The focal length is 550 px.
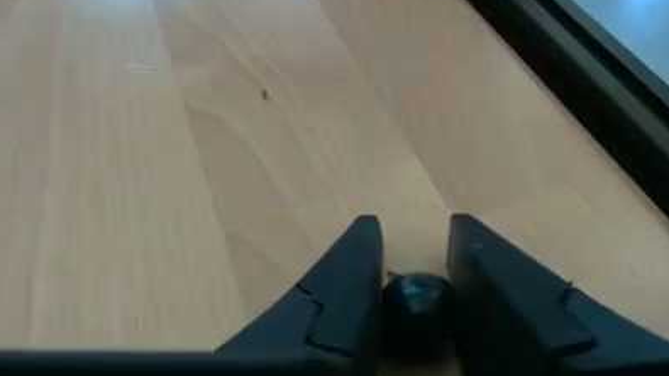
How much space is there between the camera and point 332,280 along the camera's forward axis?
7.9 centimetres

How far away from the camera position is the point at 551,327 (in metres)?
0.06

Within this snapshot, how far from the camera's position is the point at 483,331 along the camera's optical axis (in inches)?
2.86

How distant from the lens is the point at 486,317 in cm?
7.1

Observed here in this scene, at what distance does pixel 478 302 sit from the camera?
74 millimetres

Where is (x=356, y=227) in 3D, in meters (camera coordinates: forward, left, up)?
(0.100, -0.004, -0.007)

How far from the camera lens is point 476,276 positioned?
7.9 centimetres

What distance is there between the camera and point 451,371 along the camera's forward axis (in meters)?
0.10

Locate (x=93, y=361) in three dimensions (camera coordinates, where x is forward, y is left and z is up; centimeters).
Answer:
(3.7, 1.6, -1.1)

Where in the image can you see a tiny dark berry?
(419, 300)

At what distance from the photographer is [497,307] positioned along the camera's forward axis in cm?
7.0
